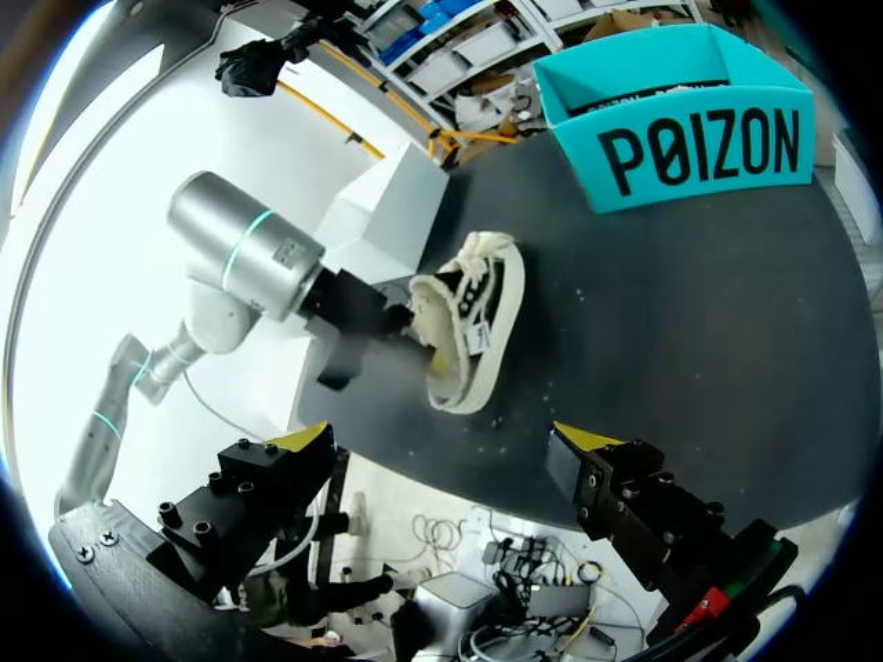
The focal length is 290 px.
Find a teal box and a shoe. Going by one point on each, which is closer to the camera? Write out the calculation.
Teal box: at (621, 116), depth ≈ 19.8 cm
Shoe: at (464, 306), depth ≈ 33.3 cm
Depths: 19.8 < 33.3
Answer: teal box
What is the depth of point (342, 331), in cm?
26.9
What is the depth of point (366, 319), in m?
0.284
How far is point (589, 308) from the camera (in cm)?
31.2
